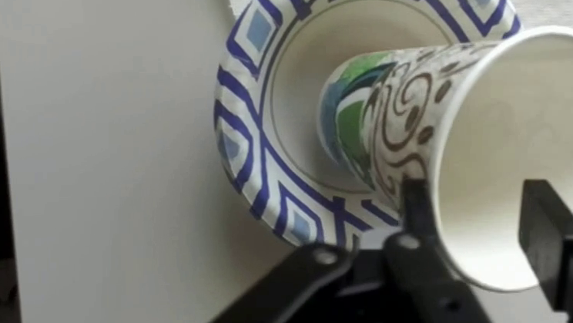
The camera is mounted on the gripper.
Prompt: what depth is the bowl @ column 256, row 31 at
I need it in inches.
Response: 9.1 inches

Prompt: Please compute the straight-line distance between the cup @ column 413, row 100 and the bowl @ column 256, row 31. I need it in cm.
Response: 8.5 centimetres

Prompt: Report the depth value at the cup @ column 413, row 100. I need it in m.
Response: 0.171 metres

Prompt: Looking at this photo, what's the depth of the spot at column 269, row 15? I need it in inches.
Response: 9.0 inches

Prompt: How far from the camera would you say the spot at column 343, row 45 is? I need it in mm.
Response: 271 millimetres

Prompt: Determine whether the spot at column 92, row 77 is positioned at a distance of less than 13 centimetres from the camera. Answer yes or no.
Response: no

